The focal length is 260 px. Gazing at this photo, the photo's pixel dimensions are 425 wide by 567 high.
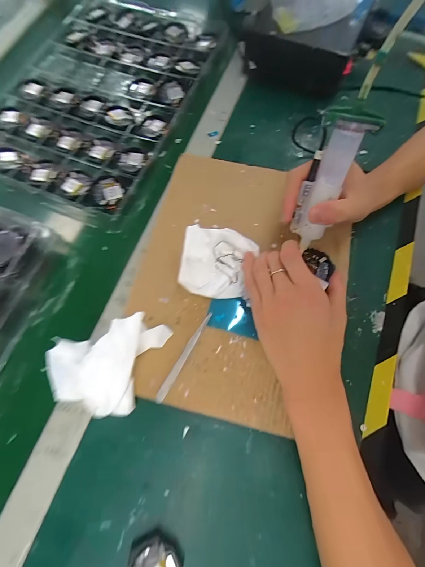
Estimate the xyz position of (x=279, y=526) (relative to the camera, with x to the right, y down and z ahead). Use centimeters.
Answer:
(6.4, 23.4, 24.8)

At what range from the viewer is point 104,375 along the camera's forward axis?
0.255 metres

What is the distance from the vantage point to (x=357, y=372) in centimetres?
29.1

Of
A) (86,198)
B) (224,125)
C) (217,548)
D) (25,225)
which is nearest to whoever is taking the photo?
(217,548)

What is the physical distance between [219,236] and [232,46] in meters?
0.377

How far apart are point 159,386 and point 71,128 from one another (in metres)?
0.417

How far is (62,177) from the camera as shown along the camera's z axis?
1.236 ft

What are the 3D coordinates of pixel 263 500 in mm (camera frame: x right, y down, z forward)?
(50, 214, 253)

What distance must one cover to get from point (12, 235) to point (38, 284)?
69mm

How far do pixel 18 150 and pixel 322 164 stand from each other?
0.447m

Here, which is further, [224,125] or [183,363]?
[224,125]

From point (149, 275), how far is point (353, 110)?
0.262 metres

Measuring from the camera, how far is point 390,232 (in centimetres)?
34.2

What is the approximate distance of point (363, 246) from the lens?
0.337 m

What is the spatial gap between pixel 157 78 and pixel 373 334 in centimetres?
51.5

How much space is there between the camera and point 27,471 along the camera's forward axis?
26.8 cm

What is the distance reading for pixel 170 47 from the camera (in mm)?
444

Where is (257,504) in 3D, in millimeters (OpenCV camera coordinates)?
(45, 217, 253)

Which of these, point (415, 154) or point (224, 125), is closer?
point (415, 154)

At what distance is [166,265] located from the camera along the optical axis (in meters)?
0.322

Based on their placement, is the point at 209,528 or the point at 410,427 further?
the point at 410,427

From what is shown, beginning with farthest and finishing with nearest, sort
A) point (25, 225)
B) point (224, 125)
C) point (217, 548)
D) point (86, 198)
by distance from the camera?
point (224, 125)
point (86, 198)
point (25, 225)
point (217, 548)

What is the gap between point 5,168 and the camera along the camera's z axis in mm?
376
